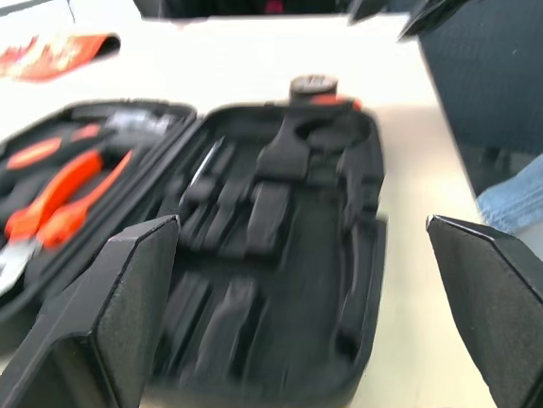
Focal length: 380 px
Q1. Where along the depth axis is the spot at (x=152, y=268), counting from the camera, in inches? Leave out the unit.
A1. 3.3

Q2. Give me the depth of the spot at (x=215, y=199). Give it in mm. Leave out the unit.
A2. 229

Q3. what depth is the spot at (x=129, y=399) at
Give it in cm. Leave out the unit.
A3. 6.9

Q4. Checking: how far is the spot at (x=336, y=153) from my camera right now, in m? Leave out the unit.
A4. 0.270

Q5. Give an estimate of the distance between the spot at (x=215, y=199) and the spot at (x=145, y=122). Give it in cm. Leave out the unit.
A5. 13.8

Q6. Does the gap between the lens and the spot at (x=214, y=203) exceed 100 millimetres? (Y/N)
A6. Y

